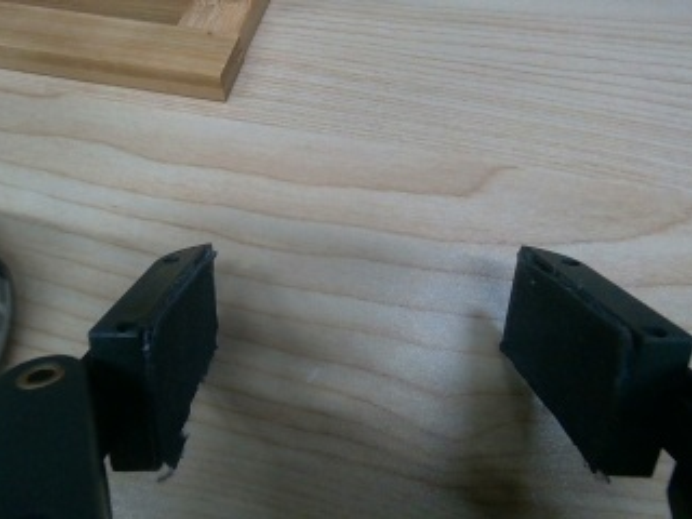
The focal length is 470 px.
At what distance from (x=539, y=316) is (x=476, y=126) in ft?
0.249

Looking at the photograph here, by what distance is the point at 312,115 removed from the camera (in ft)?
0.459

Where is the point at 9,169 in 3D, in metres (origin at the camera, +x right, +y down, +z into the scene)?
(-0.094, -0.025, 0.124)

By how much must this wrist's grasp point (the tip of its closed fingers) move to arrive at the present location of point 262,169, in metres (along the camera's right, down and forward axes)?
(-0.024, -0.031, 0.016)

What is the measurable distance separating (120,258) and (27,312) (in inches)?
0.94

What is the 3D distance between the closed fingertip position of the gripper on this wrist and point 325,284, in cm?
0.6

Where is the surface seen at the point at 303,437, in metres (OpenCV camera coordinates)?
(-0.009, 0.037, 0.096)

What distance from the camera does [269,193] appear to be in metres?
0.125

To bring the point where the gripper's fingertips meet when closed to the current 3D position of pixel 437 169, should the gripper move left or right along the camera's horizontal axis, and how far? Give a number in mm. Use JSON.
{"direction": "right", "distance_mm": 24}

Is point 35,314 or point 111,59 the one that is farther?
point 111,59

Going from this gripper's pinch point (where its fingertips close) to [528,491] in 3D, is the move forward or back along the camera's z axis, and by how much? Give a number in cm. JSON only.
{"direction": "back", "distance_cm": 1.9}

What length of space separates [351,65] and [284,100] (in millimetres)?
26

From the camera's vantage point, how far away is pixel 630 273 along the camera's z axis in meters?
0.120

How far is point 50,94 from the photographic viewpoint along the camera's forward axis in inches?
5.46

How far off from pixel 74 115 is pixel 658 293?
0.543 ft

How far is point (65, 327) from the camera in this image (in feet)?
0.340

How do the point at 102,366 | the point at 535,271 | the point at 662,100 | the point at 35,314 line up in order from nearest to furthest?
the point at 102,366 < the point at 535,271 < the point at 35,314 < the point at 662,100

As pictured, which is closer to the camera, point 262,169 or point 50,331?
point 50,331

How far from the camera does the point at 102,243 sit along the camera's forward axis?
115mm

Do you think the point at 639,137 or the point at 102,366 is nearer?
the point at 102,366

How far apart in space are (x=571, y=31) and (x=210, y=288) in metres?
0.153

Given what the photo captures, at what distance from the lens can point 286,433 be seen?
0.315ft

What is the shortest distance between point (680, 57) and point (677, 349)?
0.461ft

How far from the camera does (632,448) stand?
0.225 feet

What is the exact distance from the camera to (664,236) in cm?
12.6

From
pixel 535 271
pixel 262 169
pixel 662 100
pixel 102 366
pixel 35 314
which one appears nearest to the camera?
pixel 102 366

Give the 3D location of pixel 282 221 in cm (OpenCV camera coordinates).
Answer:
(-1.7, -1.0, 12.1)
